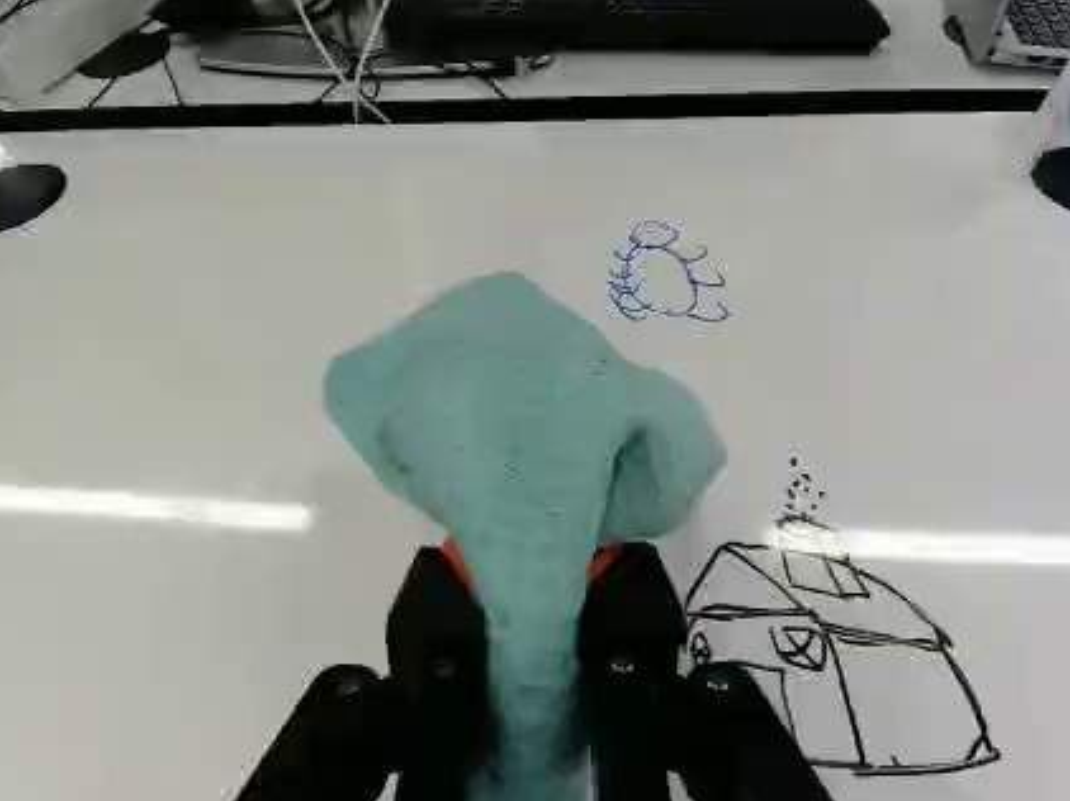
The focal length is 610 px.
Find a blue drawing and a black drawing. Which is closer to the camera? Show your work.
Blue drawing: pixel (652, 280), depth: about 39.6 cm
Black drawing: pixel (855, 667), depth: about 25.8 cm
Compare the depths: 25.8 < 39.6
Answer: black drawing
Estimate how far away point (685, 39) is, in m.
0.535
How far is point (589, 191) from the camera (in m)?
0.449
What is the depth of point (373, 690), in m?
0.127
